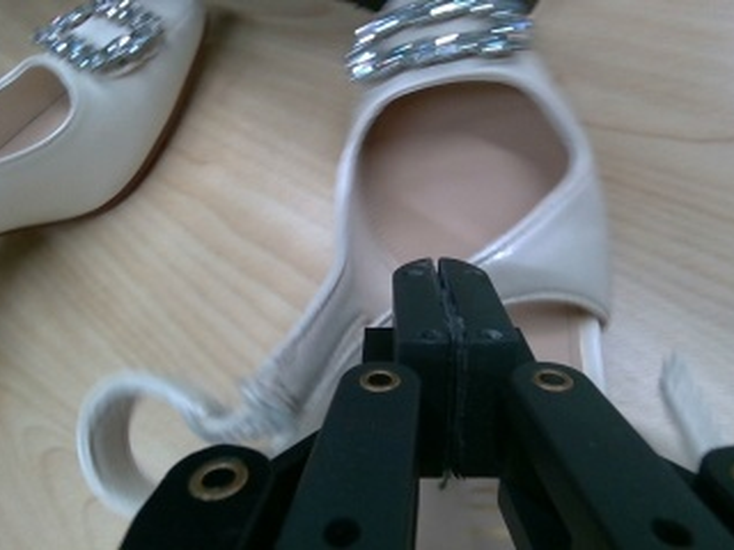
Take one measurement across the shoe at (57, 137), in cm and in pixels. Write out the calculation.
True size: about 7.1 cm
Opposite edges: (12, 71), (104, 205)
Apparent size = sqrt((104 - 12)^2 + (205 - 71)^2) = 163 px
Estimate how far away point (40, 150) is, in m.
0.18
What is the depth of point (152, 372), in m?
0.19
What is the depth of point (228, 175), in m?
0.21
